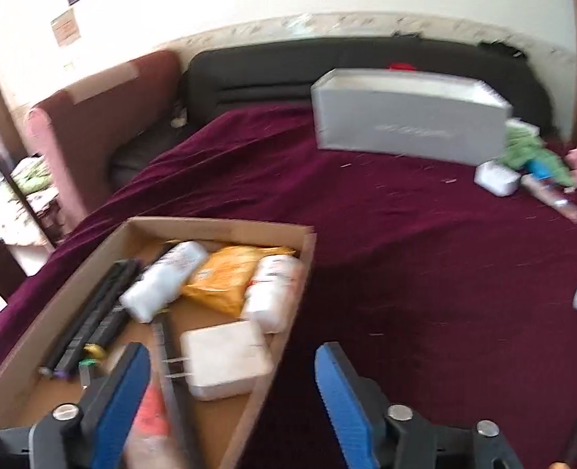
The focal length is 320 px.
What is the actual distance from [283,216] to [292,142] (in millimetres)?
203

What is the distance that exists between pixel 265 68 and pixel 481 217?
4.455ft

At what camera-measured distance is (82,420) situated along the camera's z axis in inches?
2.33

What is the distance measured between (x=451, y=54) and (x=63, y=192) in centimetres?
184.8

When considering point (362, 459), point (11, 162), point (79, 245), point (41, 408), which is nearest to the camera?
point (362, 459)

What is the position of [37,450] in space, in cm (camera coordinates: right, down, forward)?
(-5.5, 4.8, 4.3)

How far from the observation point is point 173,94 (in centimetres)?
157.4

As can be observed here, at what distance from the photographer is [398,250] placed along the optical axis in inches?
11.68

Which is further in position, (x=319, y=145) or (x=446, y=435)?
(x=319, y=145)

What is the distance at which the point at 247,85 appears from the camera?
4.737 ft

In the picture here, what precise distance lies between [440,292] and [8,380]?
0.375 m

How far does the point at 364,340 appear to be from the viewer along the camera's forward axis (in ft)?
0.741

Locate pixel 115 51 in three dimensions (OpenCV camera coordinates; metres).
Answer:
(-1.072, -1.267, 1.673)

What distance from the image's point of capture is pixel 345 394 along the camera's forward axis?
0.085 metres

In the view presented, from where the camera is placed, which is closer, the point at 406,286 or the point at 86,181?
the point at 406,286

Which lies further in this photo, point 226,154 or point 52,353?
point 226,154

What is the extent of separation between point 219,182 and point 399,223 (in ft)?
0.811

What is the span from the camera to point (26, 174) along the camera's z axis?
1699 mm

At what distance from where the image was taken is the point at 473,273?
0.265 metres

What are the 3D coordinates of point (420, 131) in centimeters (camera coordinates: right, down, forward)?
(19.1, -14.7, 41.5)

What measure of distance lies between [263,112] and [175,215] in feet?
1.271

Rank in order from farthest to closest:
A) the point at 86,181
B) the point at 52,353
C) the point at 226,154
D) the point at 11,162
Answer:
the point at 11,162 > the point at 86,181 > the point at 226,154 > the point at 52,353

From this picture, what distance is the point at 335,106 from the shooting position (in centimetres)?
43.5
